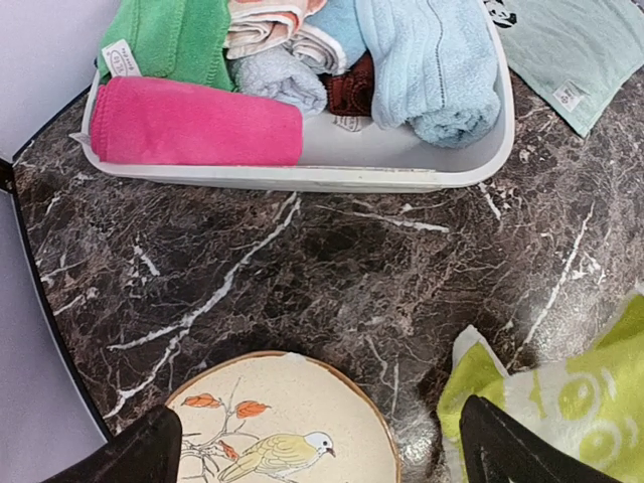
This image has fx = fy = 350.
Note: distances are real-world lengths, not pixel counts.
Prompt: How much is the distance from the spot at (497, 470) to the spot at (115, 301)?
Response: Best guess: 320 mm.

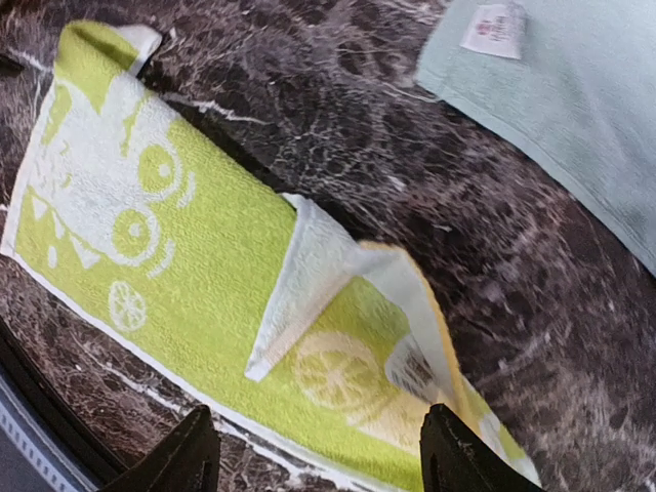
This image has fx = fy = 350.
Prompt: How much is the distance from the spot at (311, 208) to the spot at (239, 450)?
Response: Best guess: 145 mm.

